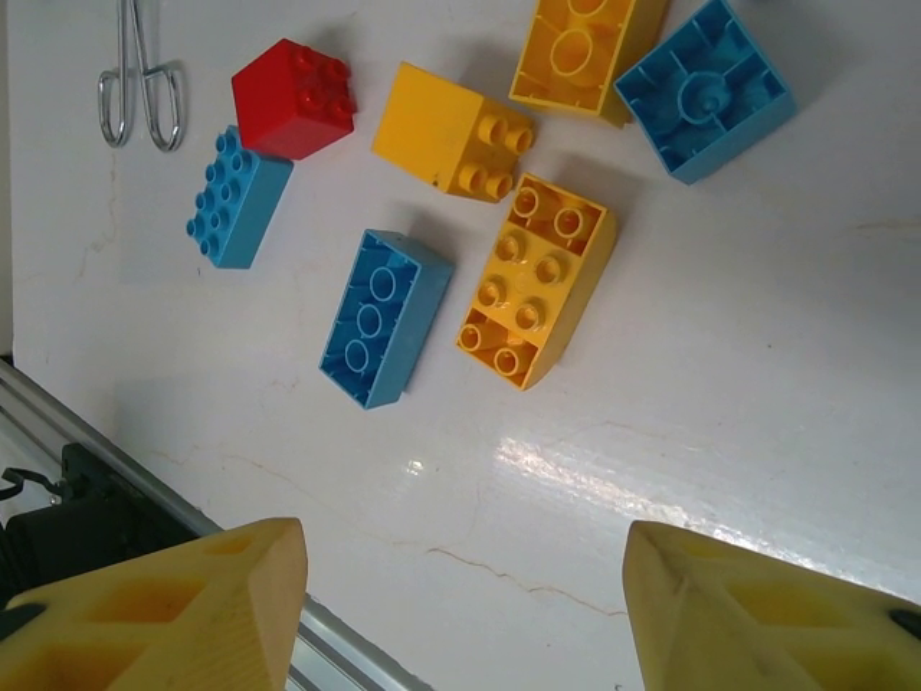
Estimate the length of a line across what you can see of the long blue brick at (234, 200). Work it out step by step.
True size ~ 3.6 cm
Edge pixels: (206, 188), (271, 216)
Apparent size = sqrt((271 - 206)**2 + (216 - 188)**2) = 71 px
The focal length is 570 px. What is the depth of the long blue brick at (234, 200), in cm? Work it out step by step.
Depth = focal length * true size / apparent size = 570 * 3.6 / 71 = 28.9 cm
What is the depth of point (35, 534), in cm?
35.3
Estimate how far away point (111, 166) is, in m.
0.384
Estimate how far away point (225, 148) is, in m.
0.264
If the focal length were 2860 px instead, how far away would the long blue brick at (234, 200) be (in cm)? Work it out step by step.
Depth = focal length * true size / apparent size = 2860 * 3.6 / 71 = 145.0 cm
